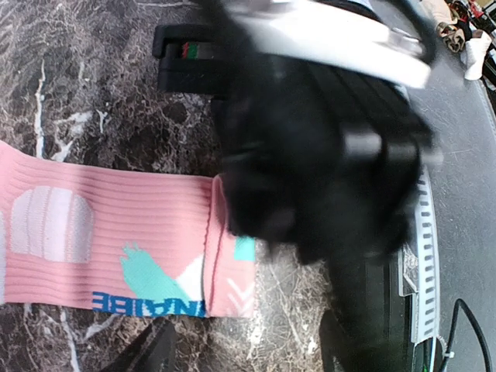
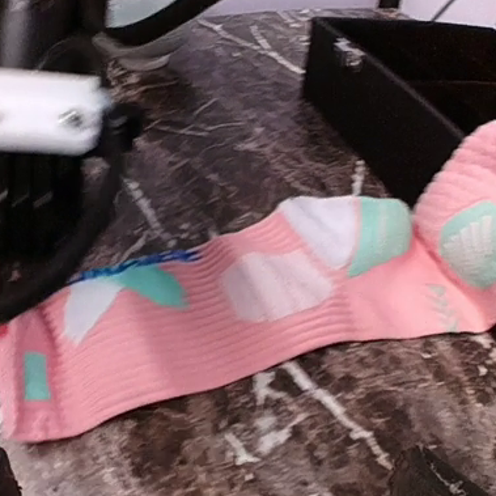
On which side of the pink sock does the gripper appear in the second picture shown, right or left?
left
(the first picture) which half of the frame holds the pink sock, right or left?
left
